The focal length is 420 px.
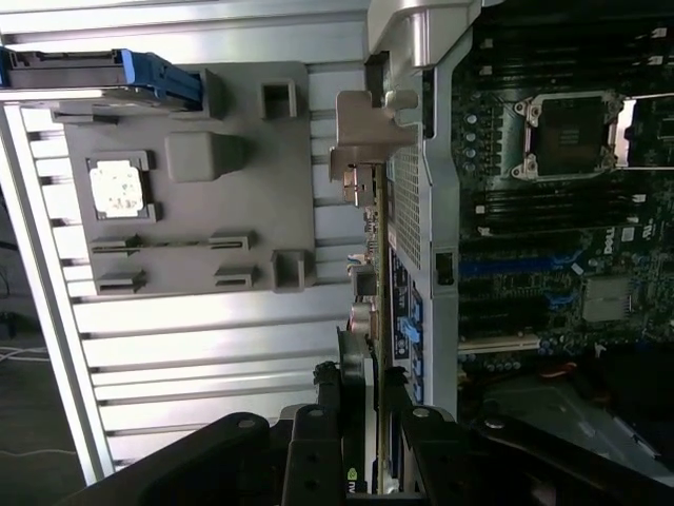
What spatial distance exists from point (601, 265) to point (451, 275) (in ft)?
0.830

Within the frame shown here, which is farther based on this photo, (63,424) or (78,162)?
(63,424)

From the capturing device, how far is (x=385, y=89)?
34.3cm

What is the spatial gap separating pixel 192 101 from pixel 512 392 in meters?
0.390

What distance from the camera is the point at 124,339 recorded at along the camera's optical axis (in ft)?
1.417

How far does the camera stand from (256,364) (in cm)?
44.0

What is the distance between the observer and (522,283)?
1.336 feet

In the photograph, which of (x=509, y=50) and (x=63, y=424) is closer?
(x=509, y=50)

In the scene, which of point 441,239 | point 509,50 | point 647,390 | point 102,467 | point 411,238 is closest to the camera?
point 441,239

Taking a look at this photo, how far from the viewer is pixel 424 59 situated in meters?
0.218

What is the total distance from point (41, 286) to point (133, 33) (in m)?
0.260

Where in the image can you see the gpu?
(368, 263)

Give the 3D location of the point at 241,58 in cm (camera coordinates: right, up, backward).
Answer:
(-8.3, 17.5, -36.2)

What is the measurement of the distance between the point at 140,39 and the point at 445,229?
1.030ft

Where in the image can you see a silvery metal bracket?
(370, 133)

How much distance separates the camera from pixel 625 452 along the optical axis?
0.324 metres

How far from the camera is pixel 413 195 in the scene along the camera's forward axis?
10.71 inches

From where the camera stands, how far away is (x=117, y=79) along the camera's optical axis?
8.68 inches

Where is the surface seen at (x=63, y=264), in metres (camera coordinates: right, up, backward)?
(-0.272, -0.006, -0.410)
